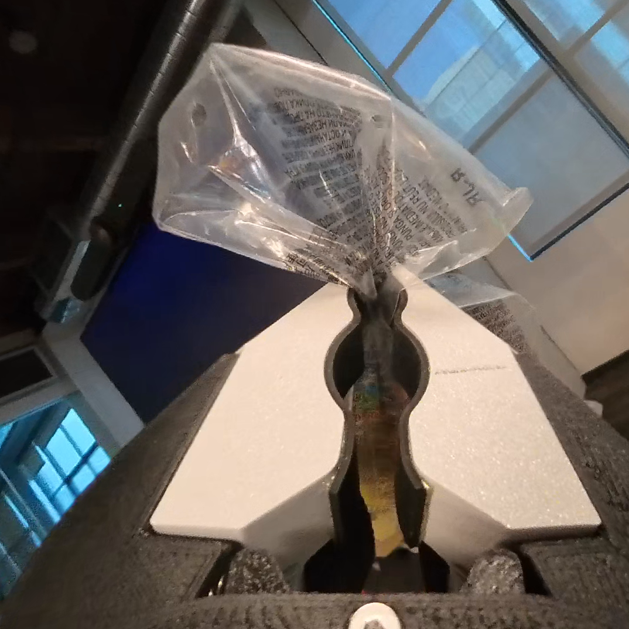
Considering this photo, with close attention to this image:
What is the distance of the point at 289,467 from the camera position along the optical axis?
74 mm

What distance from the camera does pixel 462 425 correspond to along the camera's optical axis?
7.7 centimetres

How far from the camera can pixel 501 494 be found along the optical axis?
0.066m

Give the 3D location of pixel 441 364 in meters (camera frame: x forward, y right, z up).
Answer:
(0.091, 0.026, -0.010)

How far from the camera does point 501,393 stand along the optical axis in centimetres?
8.2

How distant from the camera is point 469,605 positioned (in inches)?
2.00

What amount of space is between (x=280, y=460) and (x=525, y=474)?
0.038 m

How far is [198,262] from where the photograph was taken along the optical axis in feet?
6.013

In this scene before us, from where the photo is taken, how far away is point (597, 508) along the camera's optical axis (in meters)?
0.062

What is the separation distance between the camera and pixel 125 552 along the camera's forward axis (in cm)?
6.6

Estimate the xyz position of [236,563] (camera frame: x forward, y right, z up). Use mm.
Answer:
(63, -9, -32)

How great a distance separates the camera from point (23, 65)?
293.6 centimetres

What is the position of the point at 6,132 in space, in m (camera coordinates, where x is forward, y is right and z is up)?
(3.032, -1.737, 1.053)
